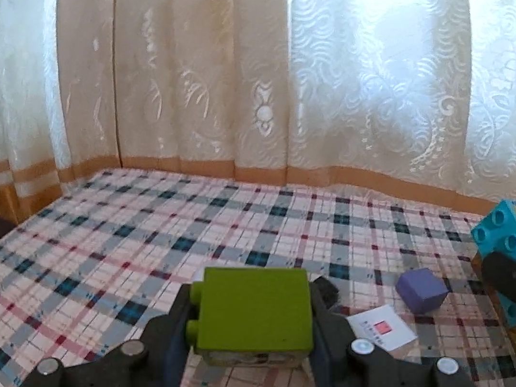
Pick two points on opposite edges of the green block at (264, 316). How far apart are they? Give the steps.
Real size ~ 3.8 cm
Edge pixels: (198, 316), (312, 317)
Apparent size = sqrt((312 - 198)**2 + (317 - 316)**2) = 114 px
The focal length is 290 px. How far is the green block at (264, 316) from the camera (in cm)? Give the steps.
Distance = focal length * real size / apparent size = 290 * 3.8 / 114 = 9.7 cm
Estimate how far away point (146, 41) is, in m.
0.39
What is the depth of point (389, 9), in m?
0.30
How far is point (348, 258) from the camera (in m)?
0.30
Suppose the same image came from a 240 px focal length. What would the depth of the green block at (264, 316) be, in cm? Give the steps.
Distance = focal length * real size / apparent size = 240 * 3.8 / 114 = 8.0 cm
